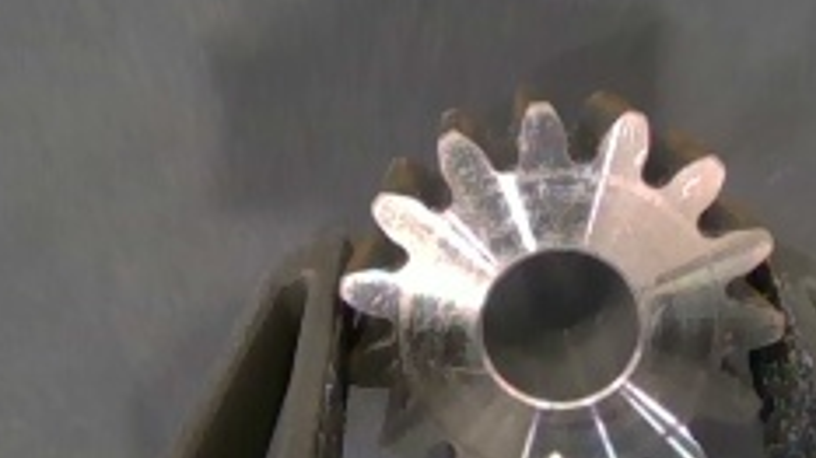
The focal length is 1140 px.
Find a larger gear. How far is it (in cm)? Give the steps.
Position in the image: (516, 358)
Opposite edges: (397, 402), (704, 234)
Size in the image = sqrt((704 - 397)^2 + (402 - 234)^2) = 350 px
Actual size: about 3.4 cm
Distance from the camera = focal length * actual size / size in the image = 1140 * 3.4 / 350 = 11.1 cm
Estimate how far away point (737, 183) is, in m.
0.160
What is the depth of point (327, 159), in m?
0.157
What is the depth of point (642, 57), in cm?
15.6
